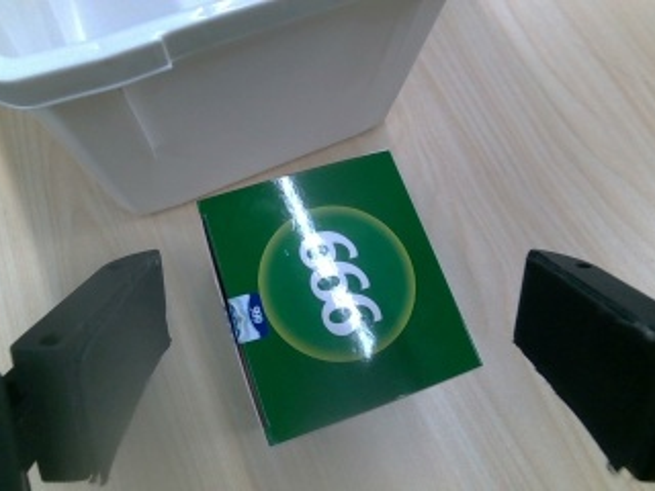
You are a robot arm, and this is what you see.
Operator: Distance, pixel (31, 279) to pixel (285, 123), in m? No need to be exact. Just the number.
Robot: 0.15
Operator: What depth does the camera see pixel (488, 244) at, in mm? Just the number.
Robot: 245
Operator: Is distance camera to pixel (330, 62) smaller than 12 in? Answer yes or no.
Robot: Yes.
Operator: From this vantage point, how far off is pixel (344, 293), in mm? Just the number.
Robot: 151
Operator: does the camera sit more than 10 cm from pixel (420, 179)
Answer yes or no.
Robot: Yes.
